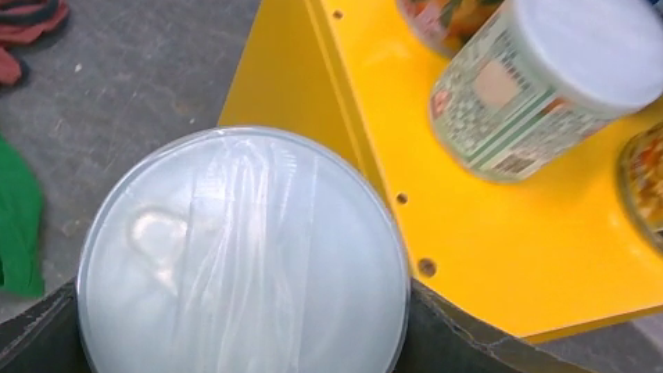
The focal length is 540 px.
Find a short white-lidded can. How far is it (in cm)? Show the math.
Location: (572, 57)
Edges: (491, 19), (600, 128)
Size in the image = sqrt((600 - 491)^2 + (128 - 19)^2) = 154 px
Actual size ≈ 5.9 cm
Depth = focal length * actual size / size in the image = 540 * 5.9 / 154 = 20.7 cm
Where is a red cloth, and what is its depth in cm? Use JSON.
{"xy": [25, 10], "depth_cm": 59.4}
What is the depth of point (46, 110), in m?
0.594
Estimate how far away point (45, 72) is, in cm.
61.2
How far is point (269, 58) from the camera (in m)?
0.343
